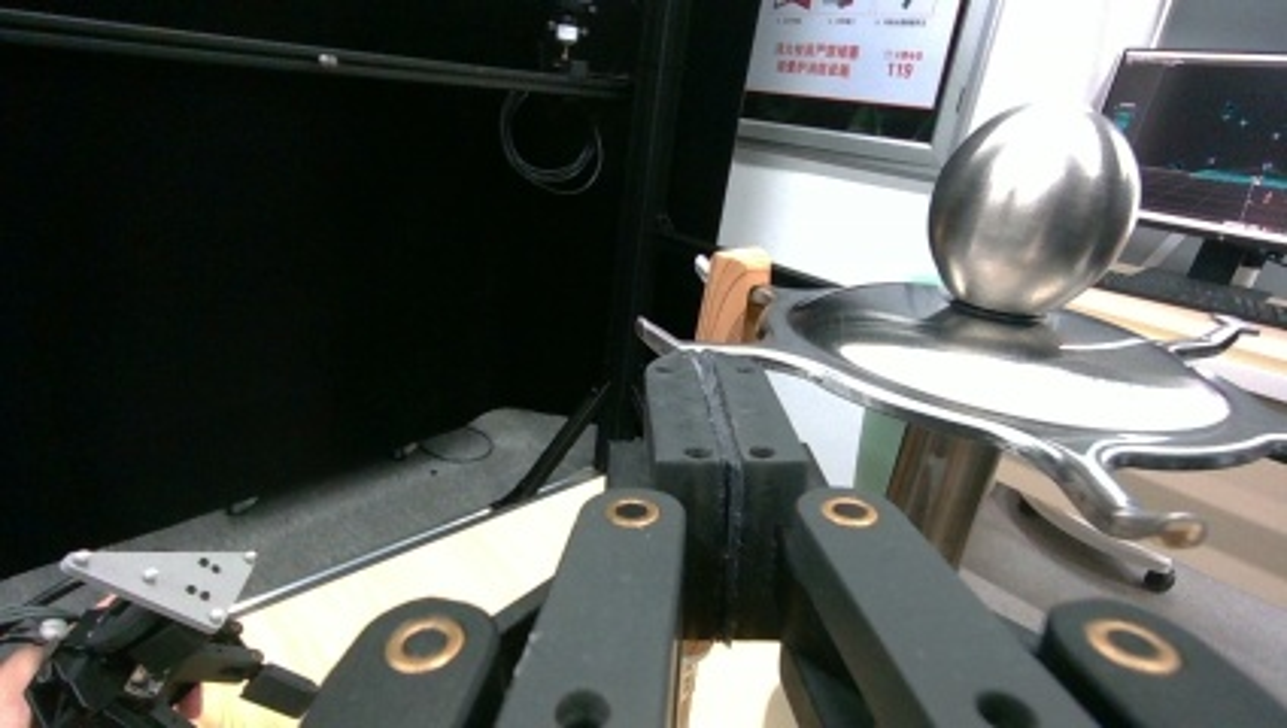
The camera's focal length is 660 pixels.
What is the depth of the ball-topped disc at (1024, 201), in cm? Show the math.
Real span ≈ 3.1 cm
Endpoints: (965, 142), (1098, 275)
Apparent span = √((1098 - 965)² + (275 - 142)²) = 188 px
Depth = focal length × real span / apparent span = 660 × 3.1 / 188 = 10.9 cm
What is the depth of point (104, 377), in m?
1.172
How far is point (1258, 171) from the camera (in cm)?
130.5
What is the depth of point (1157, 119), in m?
1.402
